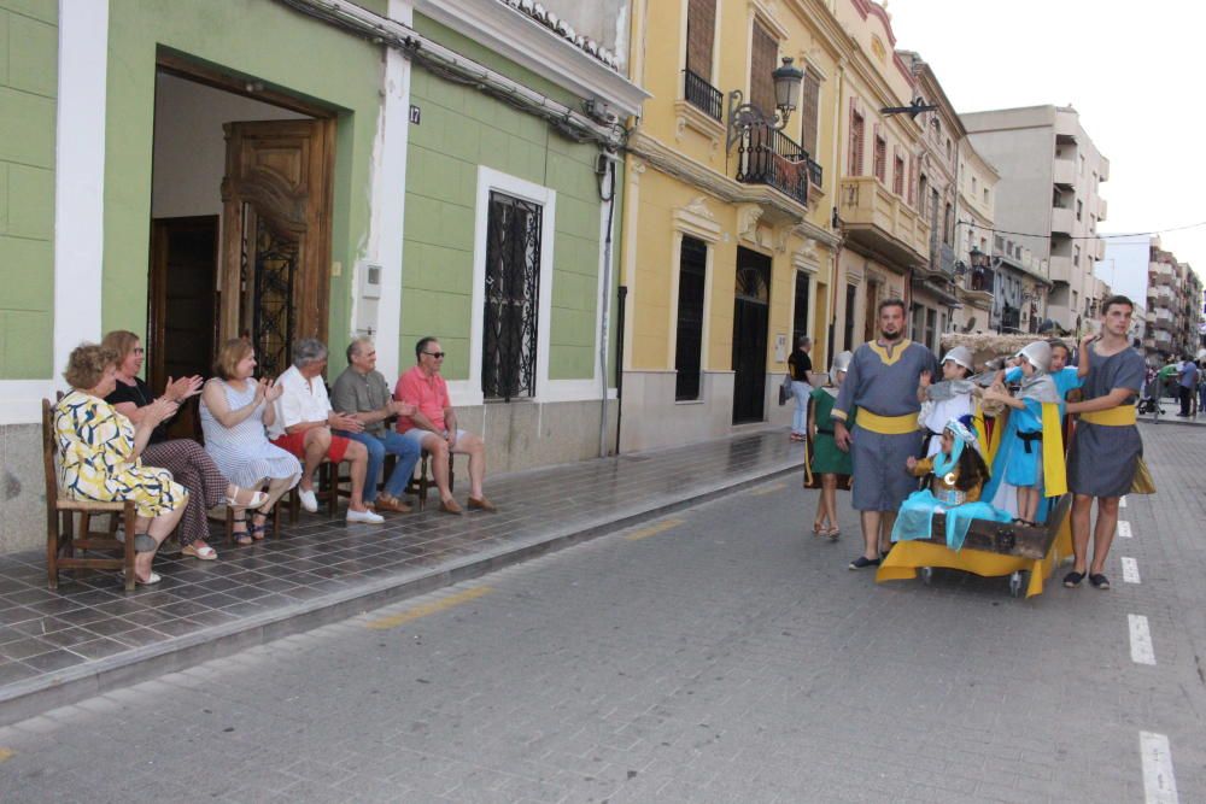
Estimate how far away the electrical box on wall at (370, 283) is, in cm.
877.0
